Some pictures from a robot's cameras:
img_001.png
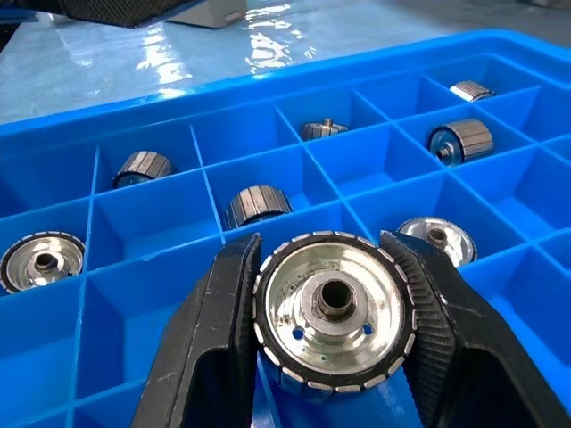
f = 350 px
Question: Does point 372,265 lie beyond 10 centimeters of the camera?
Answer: No.

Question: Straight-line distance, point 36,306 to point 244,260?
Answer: Best guess: 10.0 centimeters.

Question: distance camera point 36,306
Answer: Looks like 13.4 centimeters.

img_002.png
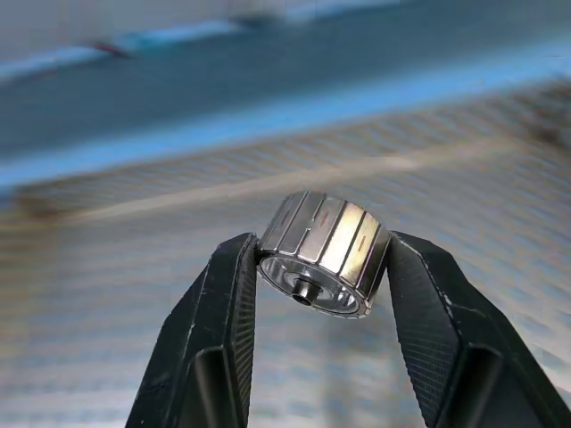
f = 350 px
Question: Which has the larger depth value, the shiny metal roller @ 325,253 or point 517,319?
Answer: Point 517,319 sits farther back.

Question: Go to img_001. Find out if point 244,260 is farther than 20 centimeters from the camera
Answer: No.

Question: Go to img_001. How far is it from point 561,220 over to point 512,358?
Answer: I get 15.1 centimeters.

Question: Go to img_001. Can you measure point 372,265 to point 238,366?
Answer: Estimated: 4.0 centimeters.

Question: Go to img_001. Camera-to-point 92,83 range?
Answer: It's roughly 34.1 centimeters from the lens.

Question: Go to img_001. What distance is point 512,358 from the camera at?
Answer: The camera is 5.9 centimeters from point 512,358.

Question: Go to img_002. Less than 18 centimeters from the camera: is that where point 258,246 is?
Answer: Yes.

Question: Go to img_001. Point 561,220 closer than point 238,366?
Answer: No.

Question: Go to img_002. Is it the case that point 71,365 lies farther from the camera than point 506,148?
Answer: No.

